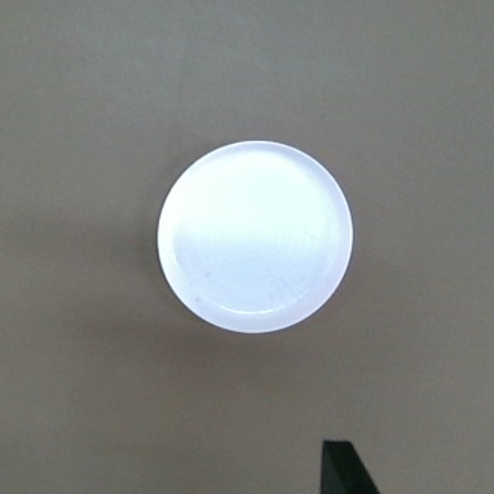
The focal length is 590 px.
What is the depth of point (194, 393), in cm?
60.1
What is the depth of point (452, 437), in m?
0.611
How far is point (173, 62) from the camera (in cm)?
54.5
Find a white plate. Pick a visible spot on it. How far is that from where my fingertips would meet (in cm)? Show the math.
Where the fingertips would meet: at (154, 453), depth: about 16.4 cm
White plate: at (255, 221), depth: about 56.6 cm
Forward = object depth - fingertip depth = 56.6 - 16.4 = 40.2 cm
Right of the fingertips: about 7.1 cm
Down from the fingertips: about -7.7 cm
Total distance = sqrt(forward^2 + right^2 + down^2) = sqrt(40.2^2 + 7.1^2 + (-7.7)^2) = 41.5 cm
